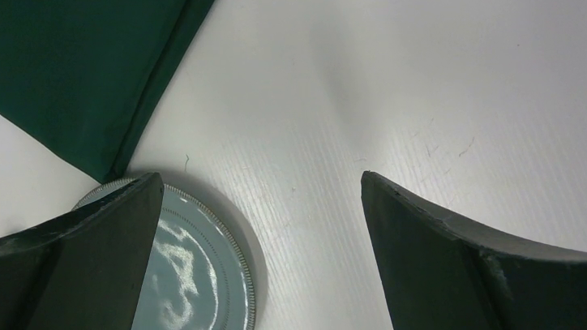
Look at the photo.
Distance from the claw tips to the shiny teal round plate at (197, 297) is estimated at 24.1 centimetres.
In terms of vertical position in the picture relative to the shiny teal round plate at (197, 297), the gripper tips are further up.
